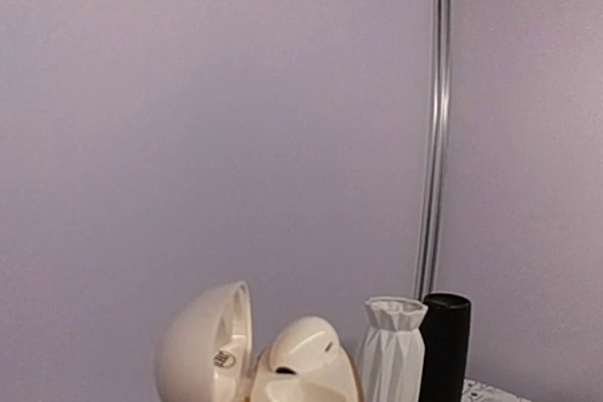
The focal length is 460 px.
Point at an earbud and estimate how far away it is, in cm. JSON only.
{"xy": [306, 343], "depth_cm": 9.7}
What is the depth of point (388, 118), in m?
0.85
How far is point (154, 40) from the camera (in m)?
0.53
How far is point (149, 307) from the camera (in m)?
0.58
